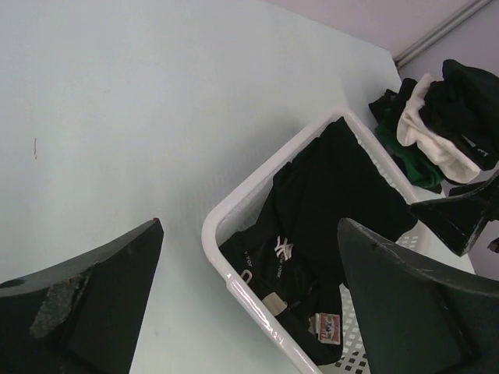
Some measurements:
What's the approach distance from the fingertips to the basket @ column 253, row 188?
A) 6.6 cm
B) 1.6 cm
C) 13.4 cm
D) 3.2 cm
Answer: C
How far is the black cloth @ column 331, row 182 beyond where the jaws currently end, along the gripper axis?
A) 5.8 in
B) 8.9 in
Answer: B
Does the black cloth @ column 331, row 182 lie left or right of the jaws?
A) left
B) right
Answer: B
